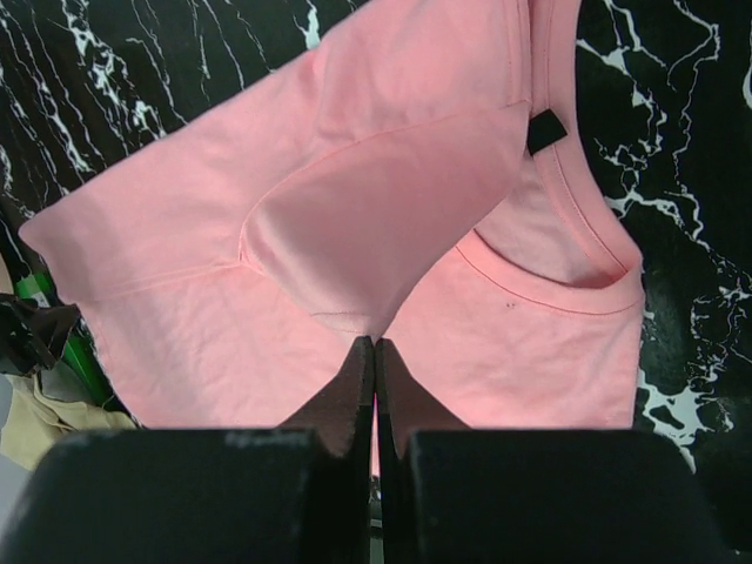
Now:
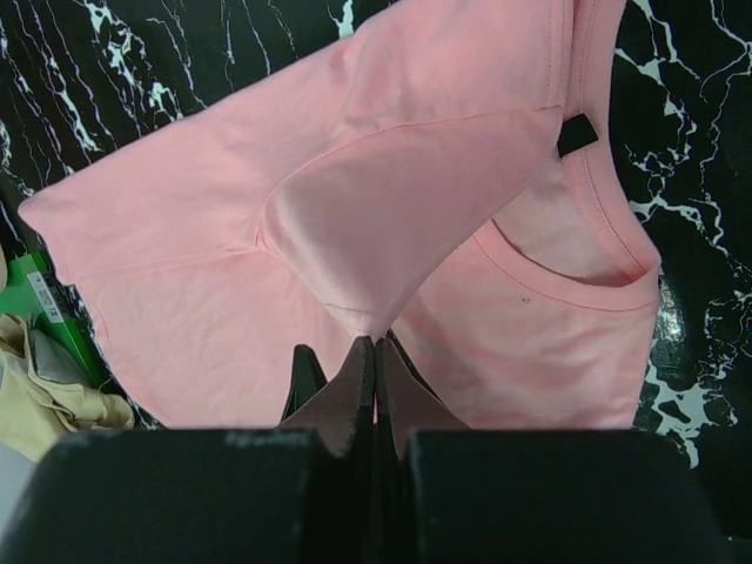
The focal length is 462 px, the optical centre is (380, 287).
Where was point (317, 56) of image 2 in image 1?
[287, 69]
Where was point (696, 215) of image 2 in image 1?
[673, 209]
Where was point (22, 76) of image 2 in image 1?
[18, 102]
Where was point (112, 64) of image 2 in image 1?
[97, 85]
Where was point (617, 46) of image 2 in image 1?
[578, 37]
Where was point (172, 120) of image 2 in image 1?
[155, 138]
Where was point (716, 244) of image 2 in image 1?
[696, 239]
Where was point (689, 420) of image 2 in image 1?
[682, 425]
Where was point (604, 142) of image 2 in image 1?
[574, 137]
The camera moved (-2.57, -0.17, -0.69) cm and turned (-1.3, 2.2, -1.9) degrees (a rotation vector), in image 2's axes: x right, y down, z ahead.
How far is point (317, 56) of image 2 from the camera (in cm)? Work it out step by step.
Match in image 1: (287, 69)
Lens distortion: small
With the camera's turn undone = (287, 69) rotated by (1.3, -2.2, 1.9) degrees = (275, 51)
Parallax in x = 275 - 317 = -42 px
Pixels from centre = 275 - 380 = -105 px
Depth = (focal length * move right - pixels from centre * move ahead) / parallax = (462 * (-2.57) - (-105) * (-0.69)) / (-42) = (-1187.34 - 72.45) / (-42) = -1259.79 / (-42) = 30.0 cm
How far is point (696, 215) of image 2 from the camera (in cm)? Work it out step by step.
Match in image 1: (673, 209)
Lens distortion: small
With the camera's turn undone = (673, 209) rotated by (1.3, -2.2, 1.9) degrees = (652, 209)
Parallax in x = 652 - 696 = -44 px
Pixels from centre = 652 - 380 = 272 px
Depth = (focal length * move right - pixels from centre * move ahead) / parallax = (462 * (-2.57) - 272 * (-0.69)) / (-44) = (-1187.34 - (-187.68)) / (-44) = -999.66 / (-44) = 22.7 cm
